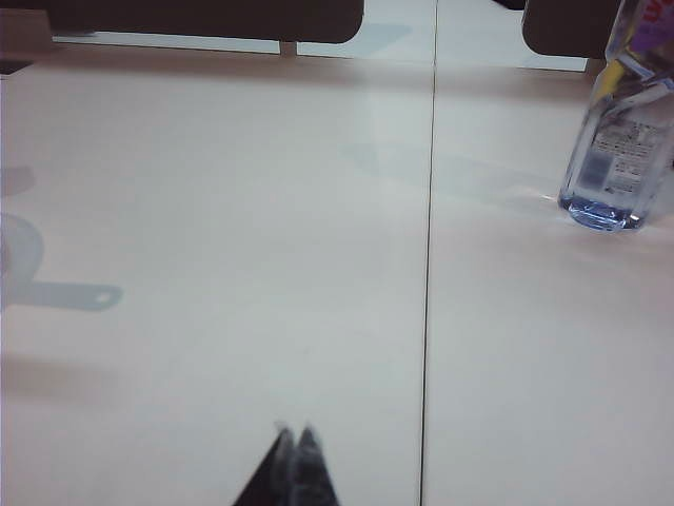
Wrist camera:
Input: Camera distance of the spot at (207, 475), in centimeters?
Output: It's roughly 20.6 centimeters from the lens.
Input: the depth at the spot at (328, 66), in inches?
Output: Around 24.6 inches.
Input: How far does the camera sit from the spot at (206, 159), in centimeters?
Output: Close to 42.7 centimeters.
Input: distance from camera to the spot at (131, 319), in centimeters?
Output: Estimated at 27.6 centimeters.
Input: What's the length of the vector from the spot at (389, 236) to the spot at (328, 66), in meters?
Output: Roughly 0.370 meters in a straight line.
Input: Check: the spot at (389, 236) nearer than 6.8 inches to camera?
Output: No
